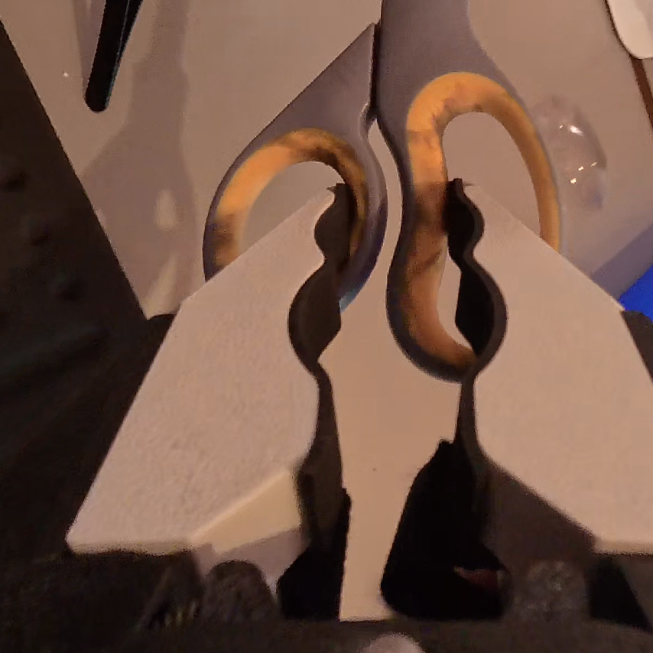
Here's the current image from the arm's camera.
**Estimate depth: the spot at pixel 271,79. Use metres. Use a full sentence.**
Seen from the camera, the spot at pixel 271,79 lies at a depth of 0.296 metres.

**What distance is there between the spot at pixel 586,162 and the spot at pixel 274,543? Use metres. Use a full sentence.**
Taking depth into account, the spot at pixel 586,162 and the spot at pixel 274,543 are 0.423 metres apart.

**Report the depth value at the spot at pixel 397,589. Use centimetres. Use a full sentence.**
The spot at pixel 397,589 lies at roughly 31.0 centimetres from the camera.

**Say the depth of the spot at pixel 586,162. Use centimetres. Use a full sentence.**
The camera is separated from the spot at pixel 586,162 by 41.9 centimetres.

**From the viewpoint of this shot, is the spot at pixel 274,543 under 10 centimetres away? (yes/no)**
yes

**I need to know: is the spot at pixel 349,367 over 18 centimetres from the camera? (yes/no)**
yes

